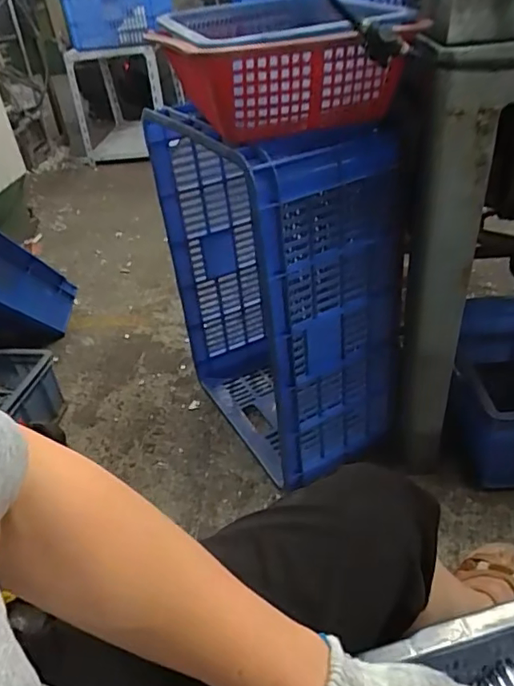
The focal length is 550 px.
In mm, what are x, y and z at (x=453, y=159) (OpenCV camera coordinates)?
(251, -233, 699)

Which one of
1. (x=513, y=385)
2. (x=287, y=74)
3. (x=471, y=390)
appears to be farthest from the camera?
(x=513, y=385)

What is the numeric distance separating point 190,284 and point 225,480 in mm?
415

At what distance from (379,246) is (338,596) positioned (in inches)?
20.88

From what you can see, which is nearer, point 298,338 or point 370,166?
point 370,166

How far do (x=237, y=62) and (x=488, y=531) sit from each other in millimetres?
793

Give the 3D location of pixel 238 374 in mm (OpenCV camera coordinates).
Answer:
(-43, 75, 1294)

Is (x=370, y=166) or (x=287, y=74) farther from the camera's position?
(x=370, y=166)

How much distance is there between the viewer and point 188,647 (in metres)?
0.296

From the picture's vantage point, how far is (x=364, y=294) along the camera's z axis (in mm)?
848

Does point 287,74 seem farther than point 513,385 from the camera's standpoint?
No

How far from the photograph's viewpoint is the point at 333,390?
91.5cm

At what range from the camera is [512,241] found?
3.081 ft

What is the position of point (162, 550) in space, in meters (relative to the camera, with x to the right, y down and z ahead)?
(-0.053, 0.116, 0.307)

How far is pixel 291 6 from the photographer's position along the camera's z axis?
0.932 meters

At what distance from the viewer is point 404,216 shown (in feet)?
2.611

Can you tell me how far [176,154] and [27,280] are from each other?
1.843ft

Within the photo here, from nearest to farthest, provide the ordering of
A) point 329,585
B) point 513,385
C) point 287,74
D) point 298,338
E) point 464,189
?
point 329,585 → point 287,74 → point 464,189 → point 298,338 → point 513,385

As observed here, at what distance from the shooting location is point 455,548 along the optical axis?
0.873 metres

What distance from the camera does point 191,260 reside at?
1131 millimetres

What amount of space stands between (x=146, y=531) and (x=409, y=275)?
2.178ft

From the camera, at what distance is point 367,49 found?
23.84 inches

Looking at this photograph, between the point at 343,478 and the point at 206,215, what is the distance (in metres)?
0.774
